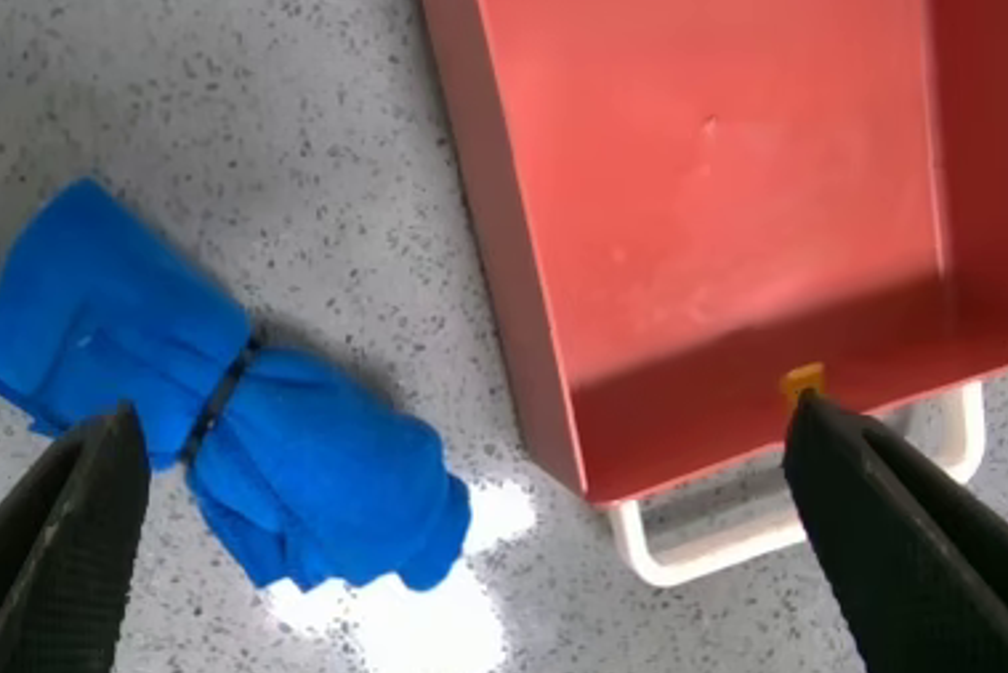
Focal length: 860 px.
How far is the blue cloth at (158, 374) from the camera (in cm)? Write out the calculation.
Real span ≈ 16.8 cm
Edge pixels: (2, 260), (442, 582)
Span in pixels = sqrt((442 - 2)^2 + (582 - 260)^2) = 545 px
Distance = focal length * real span / span in pixels = 860 * 16.8 / 545 = 26.5 cm
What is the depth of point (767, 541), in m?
0.322
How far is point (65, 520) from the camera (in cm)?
9.1
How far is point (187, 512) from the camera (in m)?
0.314
